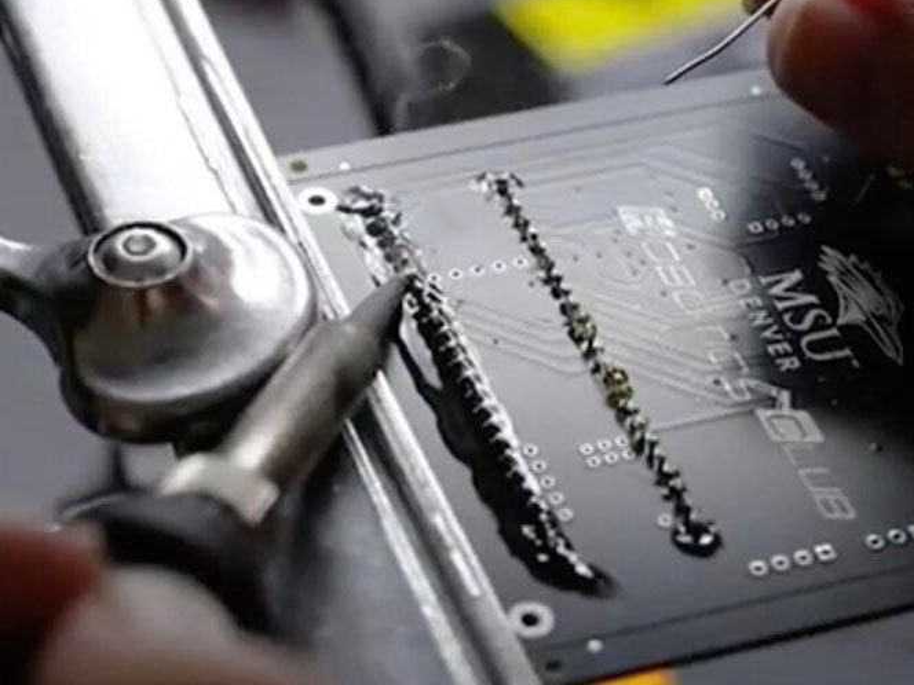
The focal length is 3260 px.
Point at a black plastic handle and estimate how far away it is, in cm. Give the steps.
Pixel: (189, 548)
Edge pixels: (101, 502), (270, 611)
Size in the image = √((270 − 101)² + (611 − 502)²) = 201 px
Real size ≈ 1.9 cm
Depth = focal length × real size ÷ size in the image = 3260 × 1.9 ÷ 201 = 30.8 cm
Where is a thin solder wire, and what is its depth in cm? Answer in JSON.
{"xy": [727, 40], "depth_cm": 40.1}
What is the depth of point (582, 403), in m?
0.35
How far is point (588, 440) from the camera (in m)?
0.34
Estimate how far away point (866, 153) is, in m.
0.38
